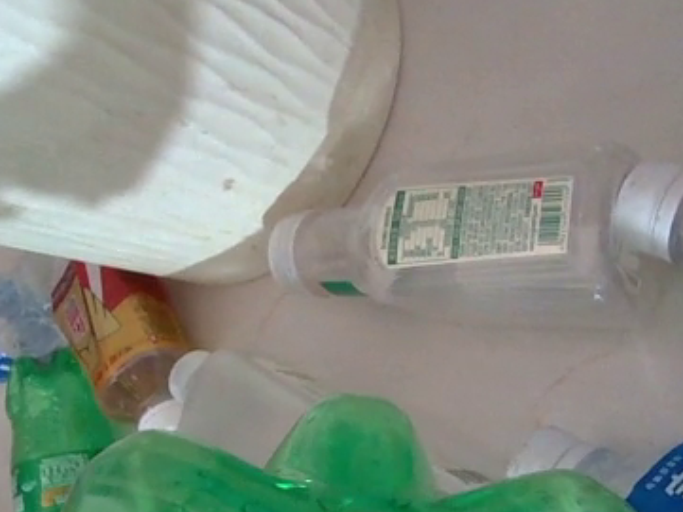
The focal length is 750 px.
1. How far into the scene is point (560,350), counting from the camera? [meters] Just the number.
0.290
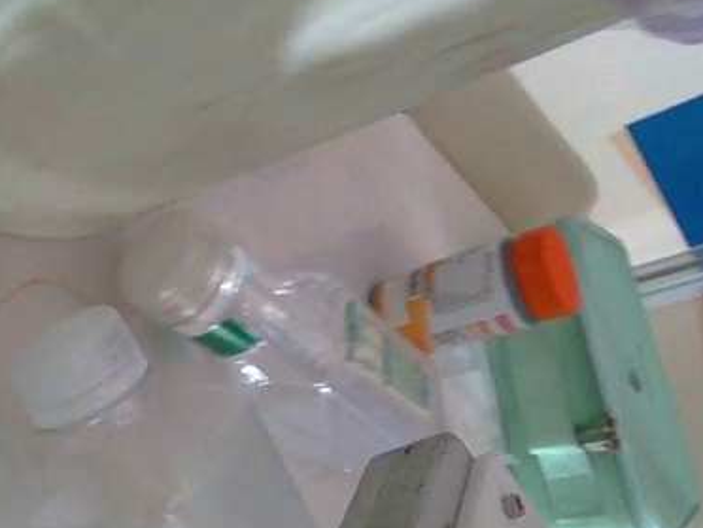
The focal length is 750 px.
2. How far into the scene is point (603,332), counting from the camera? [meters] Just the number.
0.569
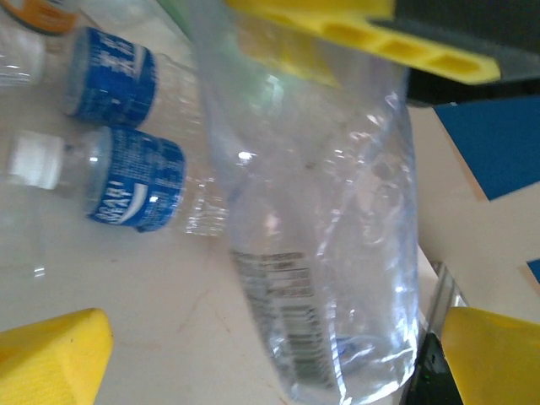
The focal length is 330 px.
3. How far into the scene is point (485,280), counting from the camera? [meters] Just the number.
0.622
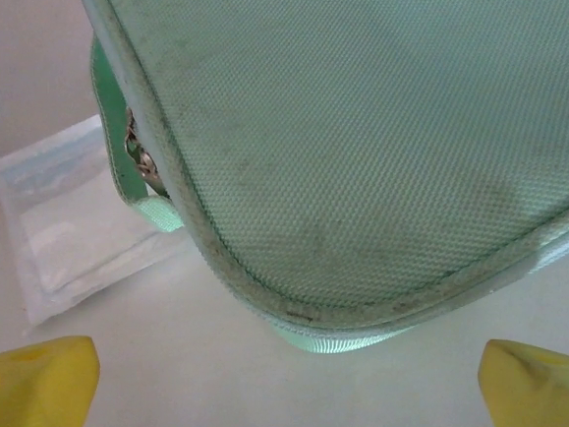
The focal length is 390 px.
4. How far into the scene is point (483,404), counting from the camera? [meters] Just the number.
0.156
